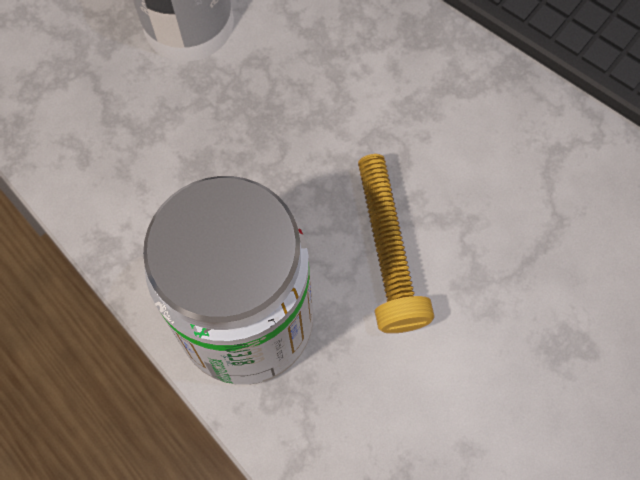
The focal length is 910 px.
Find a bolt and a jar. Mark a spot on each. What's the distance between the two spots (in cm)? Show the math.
Bolt: at (391, 254), depth ≈ 48.4 cm
Jar: at (231, 278), depth ≈ 38.1 cm
Gap across the image ≈ 7.6 cm
Depth gap = 48.4 − 38.1 = 10.3 cm
Straight-line distance = √(gap across the image² + depth gap²) = √(7.6² + 10.3²) = 12.8 cm
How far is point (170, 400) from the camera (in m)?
1.36
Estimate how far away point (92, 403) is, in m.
1.36
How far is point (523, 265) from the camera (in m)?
0.50
